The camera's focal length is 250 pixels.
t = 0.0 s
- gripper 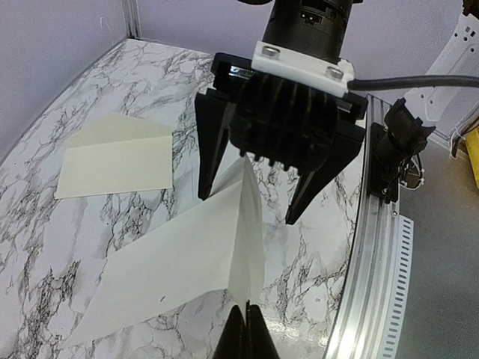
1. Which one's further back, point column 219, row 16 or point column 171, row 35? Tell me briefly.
Point column 171, row 35.
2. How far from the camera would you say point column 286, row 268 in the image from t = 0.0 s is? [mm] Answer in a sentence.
It's roughly 349 mm from the lens.
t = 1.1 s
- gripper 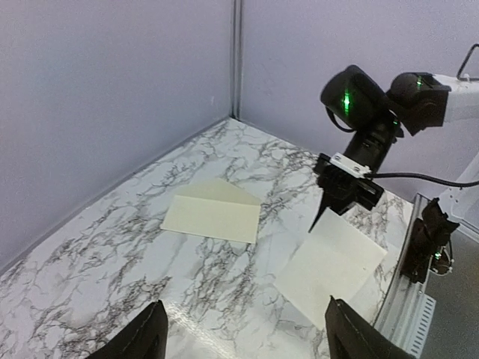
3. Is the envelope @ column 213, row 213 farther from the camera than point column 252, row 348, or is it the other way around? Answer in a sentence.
I think the envelope @ column 213, row 213.
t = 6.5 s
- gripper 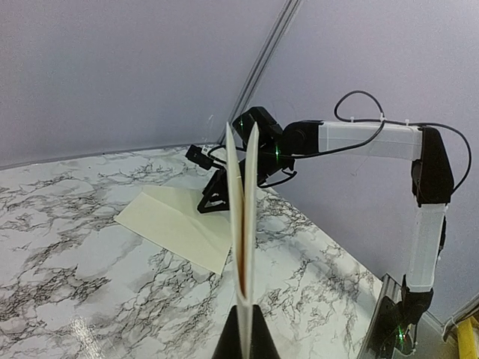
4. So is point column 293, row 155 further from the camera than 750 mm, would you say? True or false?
False
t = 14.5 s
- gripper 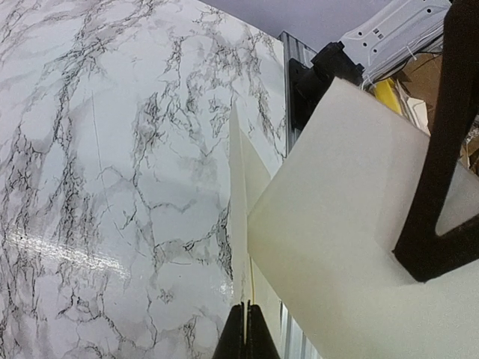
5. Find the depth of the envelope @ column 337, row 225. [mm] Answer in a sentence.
I'd say 91 mm.
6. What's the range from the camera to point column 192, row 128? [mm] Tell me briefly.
318 mm, roughly.
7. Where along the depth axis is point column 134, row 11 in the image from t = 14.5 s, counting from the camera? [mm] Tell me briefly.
Roughly 340 mm from the viewpoint.
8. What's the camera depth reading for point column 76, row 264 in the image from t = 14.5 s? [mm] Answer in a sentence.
It's 199 mm away.
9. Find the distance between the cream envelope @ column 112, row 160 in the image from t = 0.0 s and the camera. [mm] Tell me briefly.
Roughly 405 mm from the viewpoint.
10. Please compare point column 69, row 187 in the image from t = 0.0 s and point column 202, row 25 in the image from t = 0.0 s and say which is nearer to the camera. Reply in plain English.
Should be point column 69, row 187 in the image from t = 0.0 s.
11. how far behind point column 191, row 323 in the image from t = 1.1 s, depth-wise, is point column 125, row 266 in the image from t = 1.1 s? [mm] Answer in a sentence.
I'd say 74 mm.
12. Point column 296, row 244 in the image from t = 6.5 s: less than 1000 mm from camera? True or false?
True
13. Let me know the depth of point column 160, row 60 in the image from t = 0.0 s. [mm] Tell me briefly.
Depth: 564 mm.
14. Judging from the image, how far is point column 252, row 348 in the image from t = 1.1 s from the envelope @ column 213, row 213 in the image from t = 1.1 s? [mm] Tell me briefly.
About 318 mm apart.
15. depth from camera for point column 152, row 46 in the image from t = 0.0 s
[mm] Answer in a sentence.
It's about 598 mm away.
